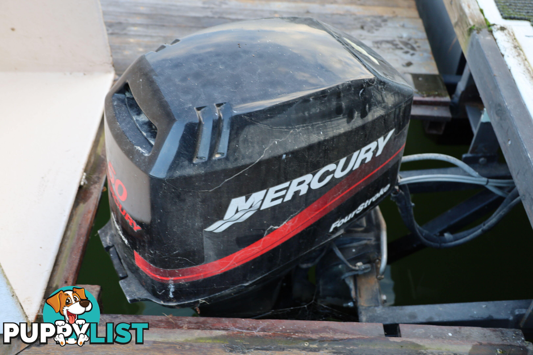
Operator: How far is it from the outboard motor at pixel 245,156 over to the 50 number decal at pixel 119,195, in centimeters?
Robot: Looks like 21.8 centimeters.
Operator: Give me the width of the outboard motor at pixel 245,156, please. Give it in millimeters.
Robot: My estimate is 379 millimeters.
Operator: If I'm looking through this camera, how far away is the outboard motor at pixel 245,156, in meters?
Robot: Maybe 0.777 meters.
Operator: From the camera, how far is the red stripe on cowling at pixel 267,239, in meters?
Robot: I'd estimate 0.865 meters.
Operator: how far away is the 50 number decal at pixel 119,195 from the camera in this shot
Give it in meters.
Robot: Around 0.855 meters.
